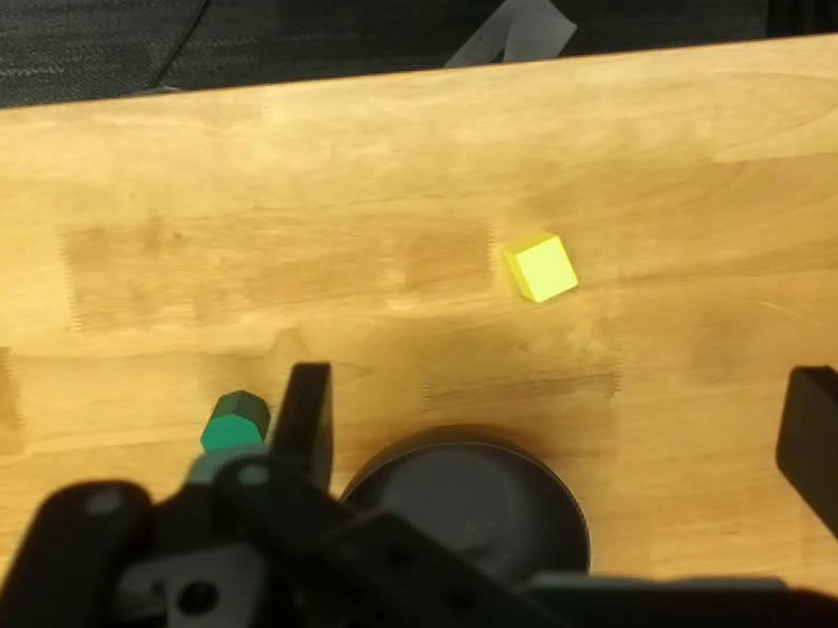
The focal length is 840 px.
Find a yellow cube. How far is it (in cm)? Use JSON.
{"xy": [543, 270], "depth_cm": 52.0}
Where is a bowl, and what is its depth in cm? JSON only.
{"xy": [485, 502], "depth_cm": 58.8}
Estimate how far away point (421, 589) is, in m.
0.086
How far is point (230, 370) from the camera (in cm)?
55.9
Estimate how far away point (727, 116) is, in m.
0.517
